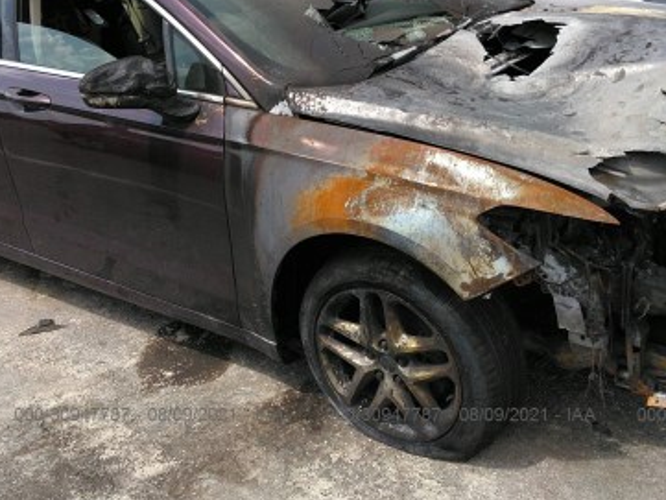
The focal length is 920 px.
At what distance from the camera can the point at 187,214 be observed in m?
3.23

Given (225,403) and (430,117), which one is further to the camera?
(225,403)

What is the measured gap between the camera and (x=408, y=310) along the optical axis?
114 inches

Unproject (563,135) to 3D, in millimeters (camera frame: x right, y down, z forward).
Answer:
(669, -333, 2665)

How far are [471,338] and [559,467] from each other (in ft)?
1.87

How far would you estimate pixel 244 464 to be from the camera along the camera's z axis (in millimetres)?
3096

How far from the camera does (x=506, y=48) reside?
11.2ft

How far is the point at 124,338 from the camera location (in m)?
3.96

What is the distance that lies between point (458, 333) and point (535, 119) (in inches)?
27.0

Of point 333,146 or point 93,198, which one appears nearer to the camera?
point 333,146

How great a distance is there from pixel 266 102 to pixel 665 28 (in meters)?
1.53

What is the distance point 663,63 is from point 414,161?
996 millimetres

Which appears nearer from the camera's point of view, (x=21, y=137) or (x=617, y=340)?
(x=617, y=340)

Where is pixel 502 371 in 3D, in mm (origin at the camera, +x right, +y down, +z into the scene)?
(503, 359, 2769)

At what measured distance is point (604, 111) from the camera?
111 inches

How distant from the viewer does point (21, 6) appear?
3646 mm

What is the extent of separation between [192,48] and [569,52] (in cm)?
133

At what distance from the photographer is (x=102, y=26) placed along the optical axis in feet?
11.4

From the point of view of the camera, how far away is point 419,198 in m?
2.65

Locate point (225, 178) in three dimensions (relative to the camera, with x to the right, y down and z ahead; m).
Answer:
(-0.36, -0.24, 3.07)

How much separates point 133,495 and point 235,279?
0.78m
